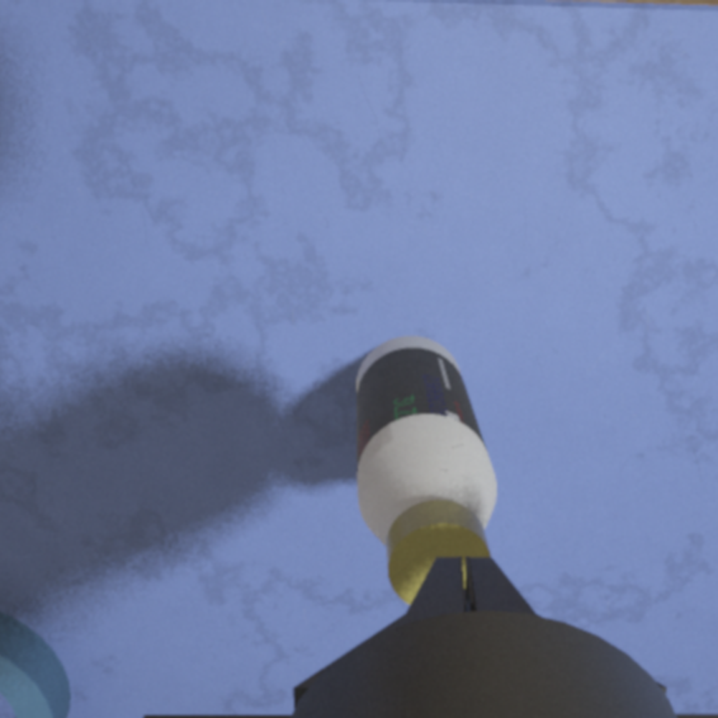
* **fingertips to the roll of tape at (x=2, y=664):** left by 7.8 inches, down by 5.7 inches and forward by 5.9 inches
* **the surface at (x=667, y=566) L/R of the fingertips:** right
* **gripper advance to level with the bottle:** 3.0 inches
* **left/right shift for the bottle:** left by 0.4 inches
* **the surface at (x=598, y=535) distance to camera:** 15.7 inches
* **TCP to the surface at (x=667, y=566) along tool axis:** 7.8 inches
